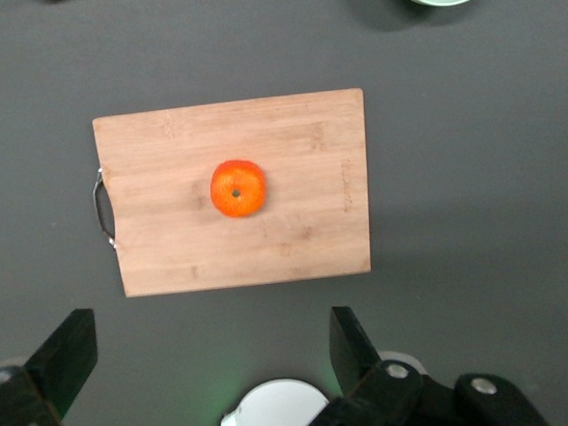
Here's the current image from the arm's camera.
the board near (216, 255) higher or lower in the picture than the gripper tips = higher
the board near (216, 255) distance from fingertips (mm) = 363
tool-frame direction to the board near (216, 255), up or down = down
